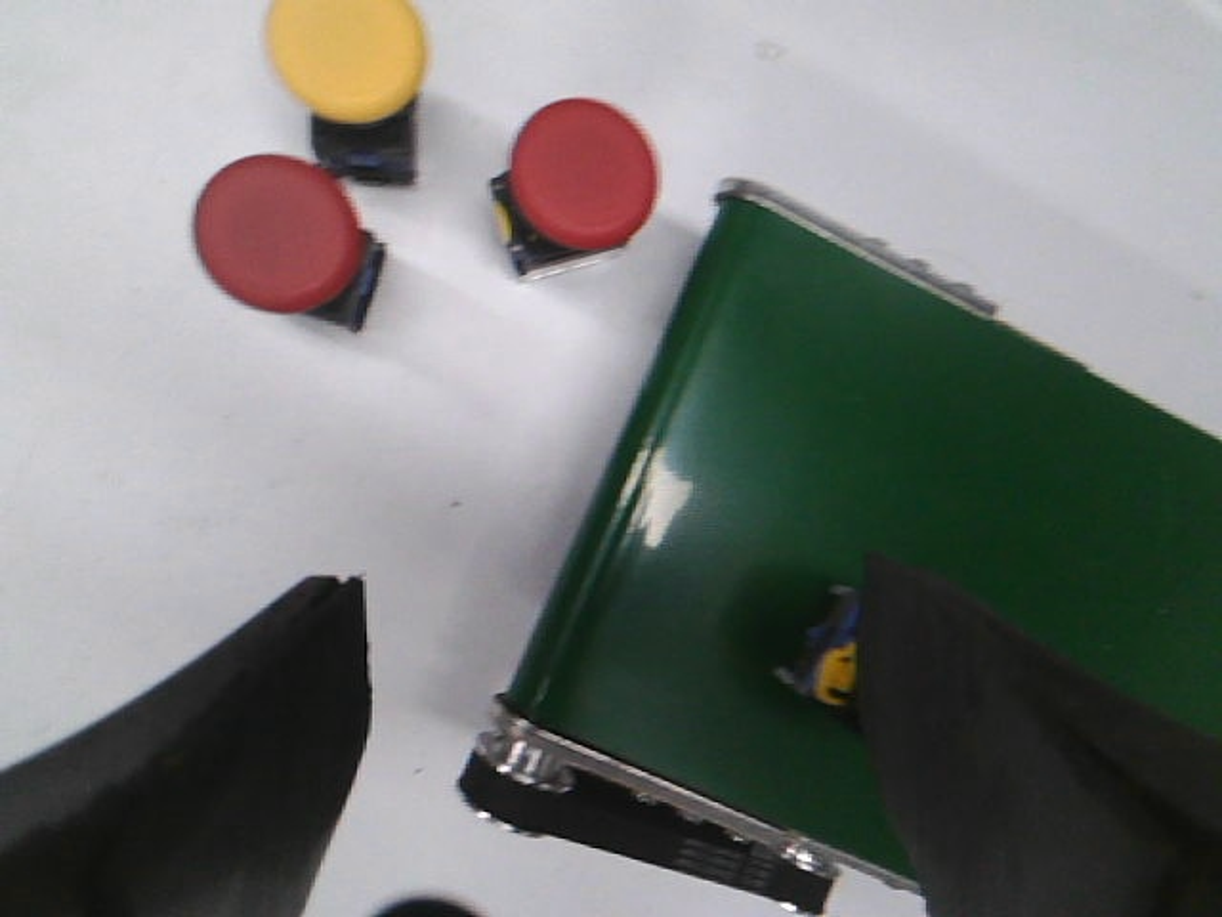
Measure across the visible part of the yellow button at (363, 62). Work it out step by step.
True span ≈ 3.5 cm
Edge pixels: (273, 62), (424, 62)
Span in pixels = 424 − 273 = 151 px
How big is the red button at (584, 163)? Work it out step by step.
True span ≈ 3.7 cm
Edge pixels: (584, 100), (584, 249)
Span in pixels = 249 − 100 = 149 px
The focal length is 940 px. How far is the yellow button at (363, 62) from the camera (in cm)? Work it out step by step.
Depth = focal length × true span / span in pixels = 940 × 3.5 / 151 = 21.8 cm
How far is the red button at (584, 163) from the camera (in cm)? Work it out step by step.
Depth = focal length × true span / span in pixels = 940 × 3.7 / 149 = 23.3 cm
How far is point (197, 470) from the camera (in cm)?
29.1
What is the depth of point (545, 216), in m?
0.236
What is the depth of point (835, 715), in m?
0.253
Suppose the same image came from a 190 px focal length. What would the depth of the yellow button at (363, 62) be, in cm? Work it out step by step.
Depth = focal length × true span / span in pixels = 190 × 3.5 / 151 = 4.4 cm
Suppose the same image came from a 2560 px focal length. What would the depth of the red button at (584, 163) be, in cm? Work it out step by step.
Depth = focal length × true span / span in pixels = 2560 × 3.7 / 149 = 63.6 cm
